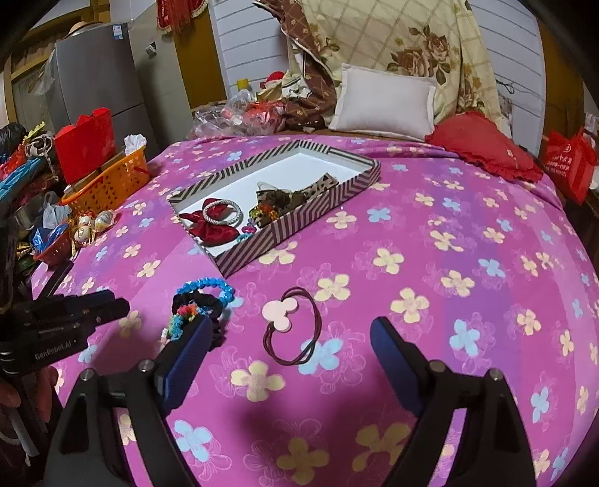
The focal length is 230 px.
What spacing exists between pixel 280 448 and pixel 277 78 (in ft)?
4.104

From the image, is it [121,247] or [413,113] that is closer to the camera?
[121,247]

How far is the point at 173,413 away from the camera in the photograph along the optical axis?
153mm

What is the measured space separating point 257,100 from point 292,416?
1143 millimetres

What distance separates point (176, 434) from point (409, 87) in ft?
3.715

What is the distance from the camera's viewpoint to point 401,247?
0.853ft

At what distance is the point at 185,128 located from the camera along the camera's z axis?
4.476 ft

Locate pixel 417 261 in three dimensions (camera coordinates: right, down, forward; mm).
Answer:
(152, 6, 241)

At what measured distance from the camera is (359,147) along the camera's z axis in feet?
1.636

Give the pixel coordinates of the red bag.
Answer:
(569, 165)

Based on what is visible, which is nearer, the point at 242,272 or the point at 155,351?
the point at 155,351

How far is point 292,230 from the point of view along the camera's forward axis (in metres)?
0.298

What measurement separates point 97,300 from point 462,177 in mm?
654

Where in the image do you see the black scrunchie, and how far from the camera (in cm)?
(195,300), 22.5 cm

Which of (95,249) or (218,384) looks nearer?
(218,384)

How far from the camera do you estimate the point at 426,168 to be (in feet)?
1.363

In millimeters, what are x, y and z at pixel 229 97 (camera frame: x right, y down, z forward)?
(-354, -948, 1097)

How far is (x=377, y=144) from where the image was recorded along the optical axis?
20.01 inches

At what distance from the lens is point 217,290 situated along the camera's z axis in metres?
0.253
